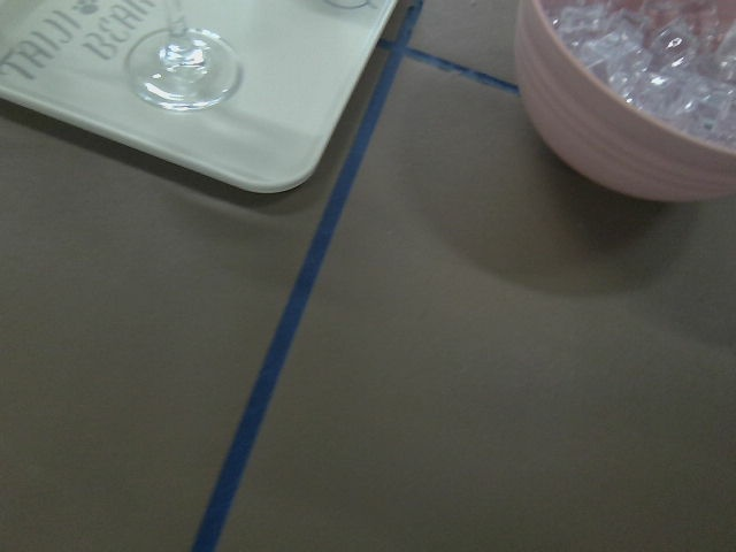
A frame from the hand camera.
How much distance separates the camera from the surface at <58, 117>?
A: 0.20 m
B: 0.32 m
B

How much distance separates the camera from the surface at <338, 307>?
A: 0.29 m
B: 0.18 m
A

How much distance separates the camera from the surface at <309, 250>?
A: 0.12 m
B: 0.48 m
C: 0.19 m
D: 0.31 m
D

